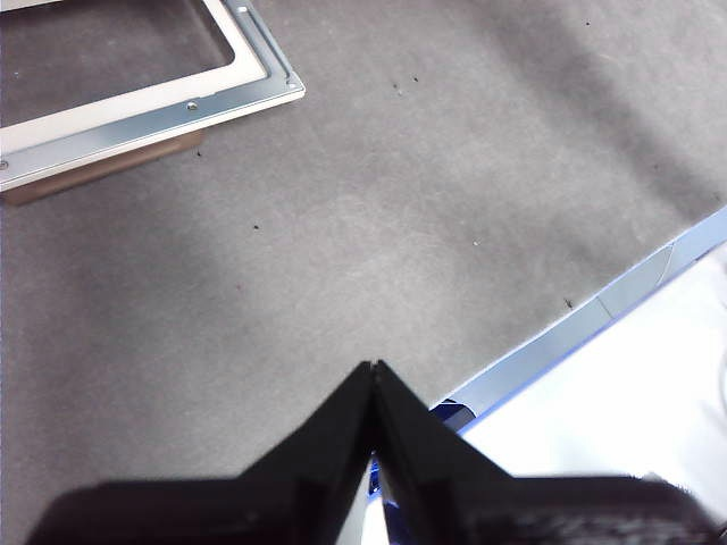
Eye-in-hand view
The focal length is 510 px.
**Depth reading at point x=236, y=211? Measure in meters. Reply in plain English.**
The range from the camera to point x=236, y=211 is 0.390 m.

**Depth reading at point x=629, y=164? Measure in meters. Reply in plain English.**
The range from the camera to point x=629, y=164 is 0.531 m.

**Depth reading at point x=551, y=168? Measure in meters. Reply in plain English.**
The range from the camera to point x=551, y=168 is 0.498 m.

